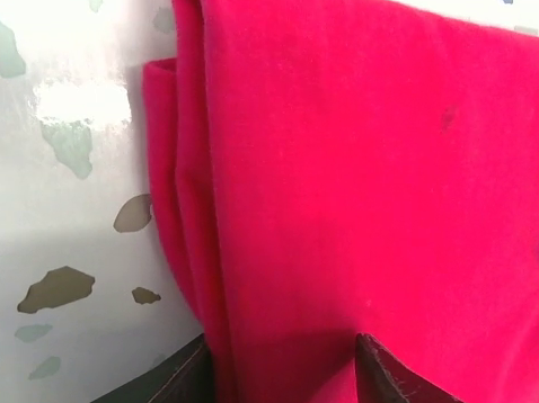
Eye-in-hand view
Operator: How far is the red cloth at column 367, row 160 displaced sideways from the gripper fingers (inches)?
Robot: right by 1.1 inches
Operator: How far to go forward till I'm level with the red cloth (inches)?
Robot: 1.7 inches
